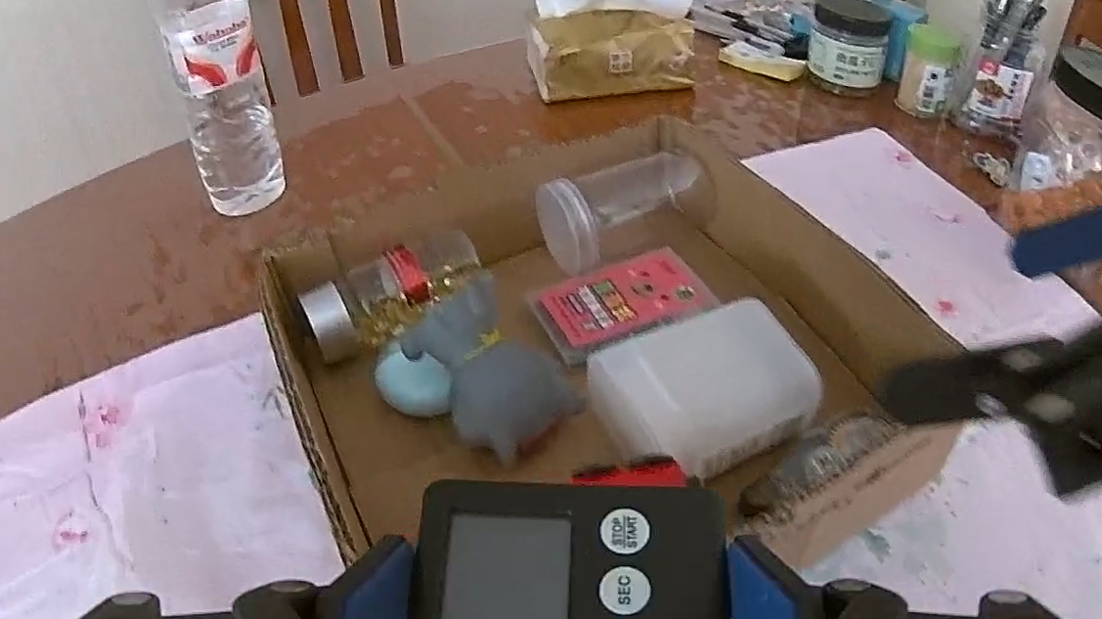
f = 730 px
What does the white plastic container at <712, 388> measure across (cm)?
8.9 centimeters
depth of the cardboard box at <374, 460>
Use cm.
32.2 centimeters
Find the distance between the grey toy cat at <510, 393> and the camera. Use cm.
29.4 centimeters
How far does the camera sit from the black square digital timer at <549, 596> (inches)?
5.6 inches
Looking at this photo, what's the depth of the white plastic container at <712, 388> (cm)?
28.8 centimeters
